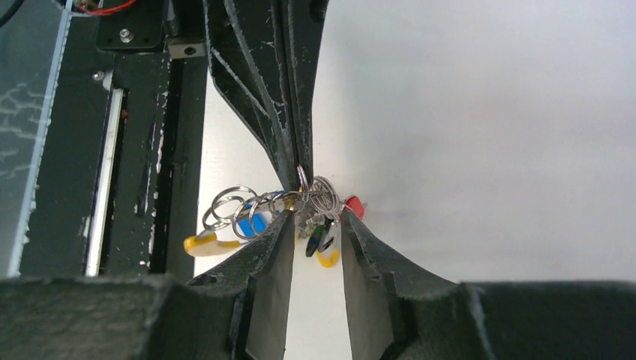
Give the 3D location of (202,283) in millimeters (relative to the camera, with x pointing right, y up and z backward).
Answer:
(-26, -22, -69)

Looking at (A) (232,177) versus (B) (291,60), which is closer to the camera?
(B) (291,60)

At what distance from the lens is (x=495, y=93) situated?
360 mm

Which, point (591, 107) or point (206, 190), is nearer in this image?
point (206, 190)

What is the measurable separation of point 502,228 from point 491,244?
0.066ft

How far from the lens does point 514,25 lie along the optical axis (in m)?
0.38

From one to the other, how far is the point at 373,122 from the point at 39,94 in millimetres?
358

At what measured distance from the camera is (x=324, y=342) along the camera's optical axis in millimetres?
291

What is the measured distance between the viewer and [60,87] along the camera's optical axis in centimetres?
34.3

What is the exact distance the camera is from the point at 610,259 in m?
0.32

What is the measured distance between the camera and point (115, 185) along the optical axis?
1.060 ft

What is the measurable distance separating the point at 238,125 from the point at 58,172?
18.3 cm

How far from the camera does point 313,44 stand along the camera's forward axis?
0.14m

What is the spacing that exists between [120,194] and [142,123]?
0.08 meters

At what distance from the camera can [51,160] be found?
32.2 cm

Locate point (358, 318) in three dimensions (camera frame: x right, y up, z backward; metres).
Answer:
(0.010, -0.037, -0.086)

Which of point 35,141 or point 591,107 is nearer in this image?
point 35,141

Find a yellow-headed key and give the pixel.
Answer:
(202,244)
